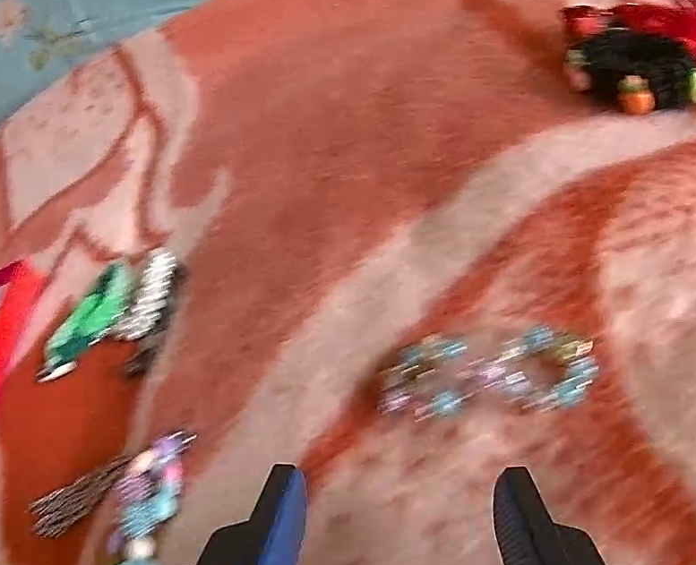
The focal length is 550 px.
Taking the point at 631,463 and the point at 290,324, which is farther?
the point at 290,324

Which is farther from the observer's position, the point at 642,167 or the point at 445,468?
the point at 642,167

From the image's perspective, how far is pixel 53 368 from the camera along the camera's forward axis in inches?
12.01

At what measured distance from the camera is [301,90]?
1.239 feet

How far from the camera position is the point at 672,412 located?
0.133 meters

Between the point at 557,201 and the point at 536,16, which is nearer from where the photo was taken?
the point at 557,201

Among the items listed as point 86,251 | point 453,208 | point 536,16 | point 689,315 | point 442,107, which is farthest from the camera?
point 86,251

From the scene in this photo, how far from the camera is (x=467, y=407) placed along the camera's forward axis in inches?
6.56

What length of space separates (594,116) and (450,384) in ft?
0.483

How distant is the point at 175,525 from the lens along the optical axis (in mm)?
185

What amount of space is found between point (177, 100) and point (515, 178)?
342 millimetres

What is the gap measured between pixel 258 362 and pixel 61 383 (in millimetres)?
169

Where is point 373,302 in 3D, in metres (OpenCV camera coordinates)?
(0.010, 0.008, 0.218)

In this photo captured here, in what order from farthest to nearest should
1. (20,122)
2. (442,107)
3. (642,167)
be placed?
1. (20,122)
2. (442,107)
3. (642,167)

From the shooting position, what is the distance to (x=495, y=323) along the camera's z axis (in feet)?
0.605

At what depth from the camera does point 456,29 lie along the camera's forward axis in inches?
13.17

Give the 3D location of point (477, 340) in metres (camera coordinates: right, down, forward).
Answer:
(0.044, 0.019, 0.182)

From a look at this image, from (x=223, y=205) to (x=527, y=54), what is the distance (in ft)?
0.682

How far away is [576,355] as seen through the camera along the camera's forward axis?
0.528 ft

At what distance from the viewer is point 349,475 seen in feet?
0.549

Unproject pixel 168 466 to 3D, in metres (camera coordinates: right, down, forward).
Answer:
(-0.073, 0.071, 0.204)

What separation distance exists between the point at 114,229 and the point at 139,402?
187mm

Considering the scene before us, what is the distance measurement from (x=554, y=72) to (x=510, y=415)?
7.57 inches
